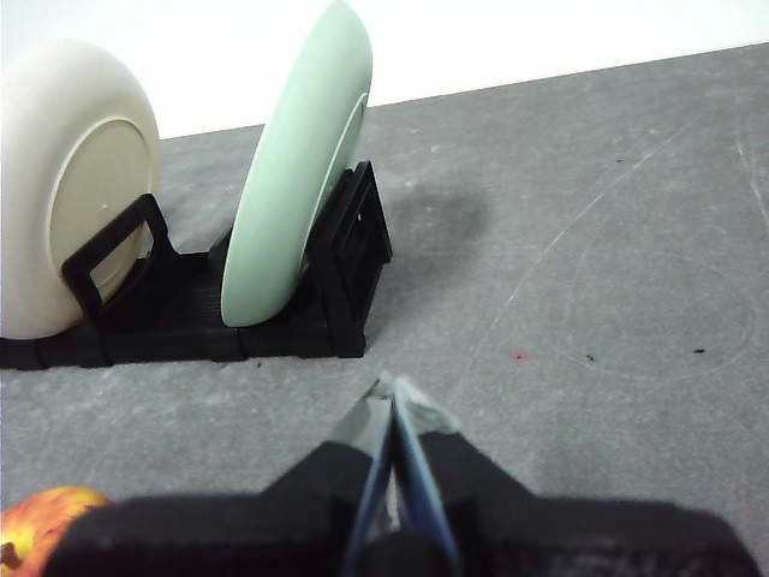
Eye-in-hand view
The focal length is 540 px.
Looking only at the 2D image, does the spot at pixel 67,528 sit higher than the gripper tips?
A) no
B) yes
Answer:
A)
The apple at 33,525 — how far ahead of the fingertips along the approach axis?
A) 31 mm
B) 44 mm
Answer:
A)
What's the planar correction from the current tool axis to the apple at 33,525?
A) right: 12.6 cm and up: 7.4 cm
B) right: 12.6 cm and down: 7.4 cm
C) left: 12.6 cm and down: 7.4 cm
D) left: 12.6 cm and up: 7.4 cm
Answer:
C)
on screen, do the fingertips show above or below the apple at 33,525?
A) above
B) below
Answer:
A)
